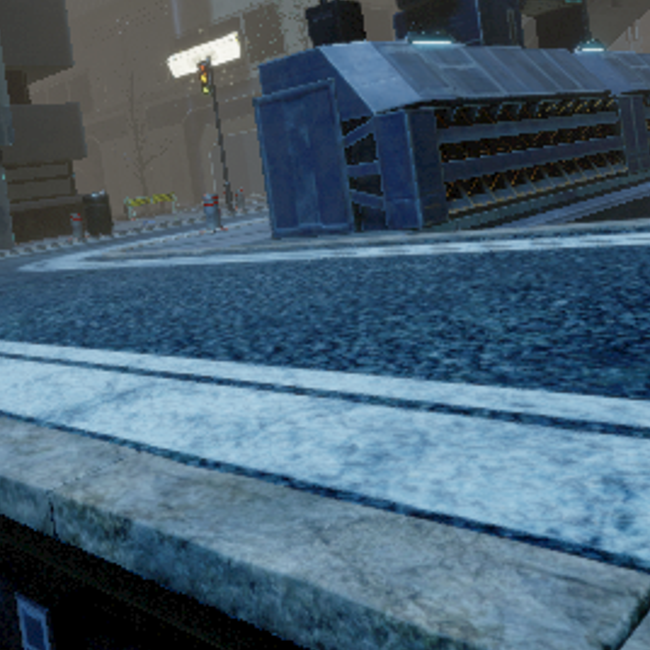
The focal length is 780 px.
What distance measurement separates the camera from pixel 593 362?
8.09 ft

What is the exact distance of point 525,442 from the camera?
1.90 m

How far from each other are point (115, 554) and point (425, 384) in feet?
3.56

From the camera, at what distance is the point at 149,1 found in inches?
1608

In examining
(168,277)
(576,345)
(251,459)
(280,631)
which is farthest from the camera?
(168,277)

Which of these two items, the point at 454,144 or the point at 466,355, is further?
the point at 454,144

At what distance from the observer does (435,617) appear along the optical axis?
123 cm

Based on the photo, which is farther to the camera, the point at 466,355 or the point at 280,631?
the point at 466,355

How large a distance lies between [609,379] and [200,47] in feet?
122

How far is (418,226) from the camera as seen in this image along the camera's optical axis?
7.66 metres

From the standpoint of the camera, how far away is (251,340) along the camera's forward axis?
3.39m

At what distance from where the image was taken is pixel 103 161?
4463 cm

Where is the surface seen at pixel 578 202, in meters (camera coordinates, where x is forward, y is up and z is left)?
(10.35, 1.65, -3.20)

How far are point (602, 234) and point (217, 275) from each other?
2.80 meters

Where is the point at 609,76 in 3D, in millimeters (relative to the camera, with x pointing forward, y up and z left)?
(12299, 3953, -4396)

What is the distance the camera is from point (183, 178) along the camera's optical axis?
4039cm

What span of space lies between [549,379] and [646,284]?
4.68 feet

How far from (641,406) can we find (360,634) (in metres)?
1.07

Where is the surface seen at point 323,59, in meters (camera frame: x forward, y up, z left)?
(7.84, 2.80, 0.02)

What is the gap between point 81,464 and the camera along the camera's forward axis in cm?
200

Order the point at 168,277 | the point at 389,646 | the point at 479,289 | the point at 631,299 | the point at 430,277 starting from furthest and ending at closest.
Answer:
the point at 168,277 → the point at 430,277 → the point at 479,289 → the point at 631,299 → the point at 389,646

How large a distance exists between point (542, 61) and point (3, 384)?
9540 millimetres

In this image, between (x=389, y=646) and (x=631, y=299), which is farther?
(x=631, y=299)
